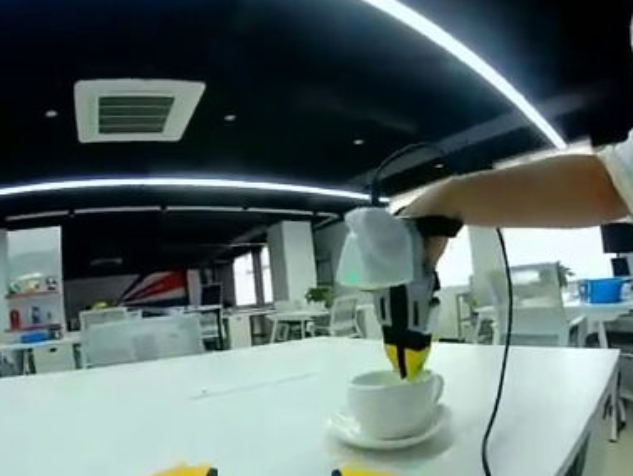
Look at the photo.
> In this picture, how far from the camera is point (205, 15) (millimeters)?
1878 millimeters
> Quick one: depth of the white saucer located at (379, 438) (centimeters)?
32.7 centimeters
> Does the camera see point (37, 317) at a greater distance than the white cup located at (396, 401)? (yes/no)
yes
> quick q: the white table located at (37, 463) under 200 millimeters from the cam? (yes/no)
no
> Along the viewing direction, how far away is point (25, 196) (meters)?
3.513 meters
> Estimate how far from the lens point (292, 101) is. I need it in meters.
3.069 meters
